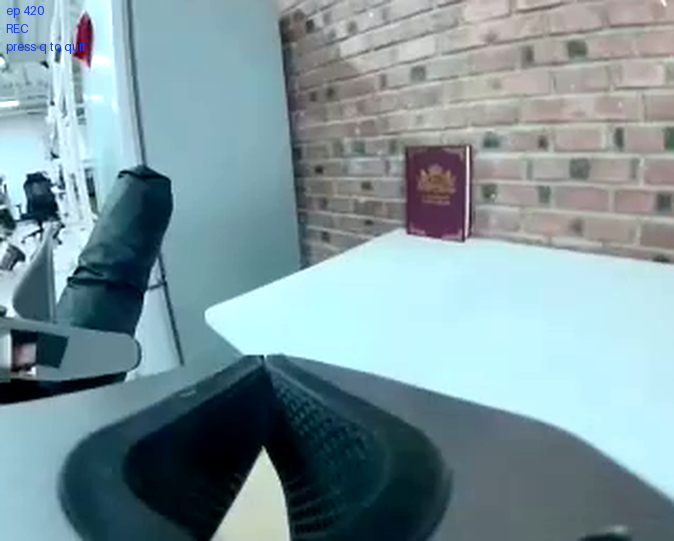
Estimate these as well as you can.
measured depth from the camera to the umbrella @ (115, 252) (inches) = 8.2
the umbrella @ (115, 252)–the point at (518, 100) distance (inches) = 29.9
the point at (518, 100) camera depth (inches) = 23.3
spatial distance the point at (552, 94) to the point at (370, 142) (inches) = 18.5
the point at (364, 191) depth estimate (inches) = 36.6
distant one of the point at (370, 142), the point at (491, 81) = point at (370, 142)
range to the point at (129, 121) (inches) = 22.5
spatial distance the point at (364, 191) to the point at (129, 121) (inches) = 26.1
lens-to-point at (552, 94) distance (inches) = 21.4
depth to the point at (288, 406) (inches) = 4.0
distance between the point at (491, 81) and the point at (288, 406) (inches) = 30.0
